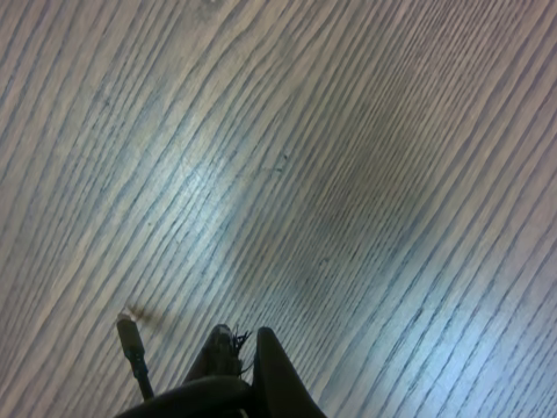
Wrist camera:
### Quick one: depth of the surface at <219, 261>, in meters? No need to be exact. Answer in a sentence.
The z-distance from the camera to the surface at <219, 261> is 0.22 meters.

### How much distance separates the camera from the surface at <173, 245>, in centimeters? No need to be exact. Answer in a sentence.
The surface at <173, 245> lies at roughly 22 centimeters from the camera.

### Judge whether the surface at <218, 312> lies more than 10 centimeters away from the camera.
Yes.

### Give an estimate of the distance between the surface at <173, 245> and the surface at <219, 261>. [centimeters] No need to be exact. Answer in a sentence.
In the real scene, the surface at <173, 245> and the surface at <219, 261> are separated by 3 centimeters, point to point.

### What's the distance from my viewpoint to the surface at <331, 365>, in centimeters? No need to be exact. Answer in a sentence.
The estimated depth of the surface at <331, 365> from the camera is 23 centimeters.

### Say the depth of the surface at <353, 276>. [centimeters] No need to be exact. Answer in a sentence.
From the viewpoint of this photo, the surface at <353, 276> is 23 centimeters away.

